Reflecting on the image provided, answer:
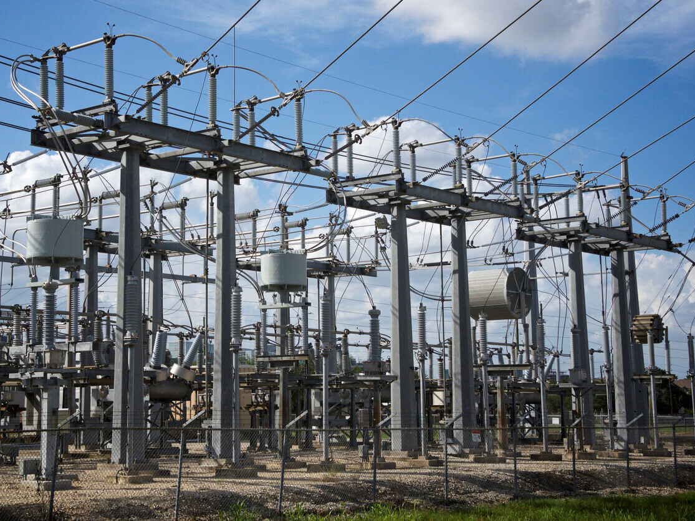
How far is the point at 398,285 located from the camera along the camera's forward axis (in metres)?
20.8

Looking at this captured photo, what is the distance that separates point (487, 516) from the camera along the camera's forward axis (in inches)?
521

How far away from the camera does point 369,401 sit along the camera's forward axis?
28425mm

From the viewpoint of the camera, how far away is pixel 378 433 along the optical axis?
53.1ft

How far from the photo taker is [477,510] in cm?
1404

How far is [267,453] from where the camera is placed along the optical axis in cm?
2377

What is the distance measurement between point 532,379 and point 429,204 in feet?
34.5

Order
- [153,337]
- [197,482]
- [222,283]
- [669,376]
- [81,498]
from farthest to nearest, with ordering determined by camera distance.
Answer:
[669,376] → [153,337] → [222,283] → [197,482] → [81,498]

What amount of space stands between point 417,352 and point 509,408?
1579cm

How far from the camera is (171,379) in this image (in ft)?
66.0

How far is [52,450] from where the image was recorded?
14.6 metres

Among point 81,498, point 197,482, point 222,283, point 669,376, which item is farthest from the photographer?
point 669,376

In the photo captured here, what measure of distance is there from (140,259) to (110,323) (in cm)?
1153

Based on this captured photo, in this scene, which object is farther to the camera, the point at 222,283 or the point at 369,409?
the point at 369,409

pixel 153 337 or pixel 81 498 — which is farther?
pixel 153 337

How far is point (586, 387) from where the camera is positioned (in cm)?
2416

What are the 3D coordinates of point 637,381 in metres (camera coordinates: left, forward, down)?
(-8.97, 26.77, 3.73)

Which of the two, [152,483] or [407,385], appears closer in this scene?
[152,483]

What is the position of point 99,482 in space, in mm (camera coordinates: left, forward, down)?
(4318, 14881, 3868)

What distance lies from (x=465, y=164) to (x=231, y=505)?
1242 centimetres

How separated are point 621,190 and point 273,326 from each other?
11.4m

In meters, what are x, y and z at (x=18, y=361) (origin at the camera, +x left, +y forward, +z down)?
(8.54, 22.14, 2.63)

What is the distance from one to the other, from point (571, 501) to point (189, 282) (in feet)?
56.2
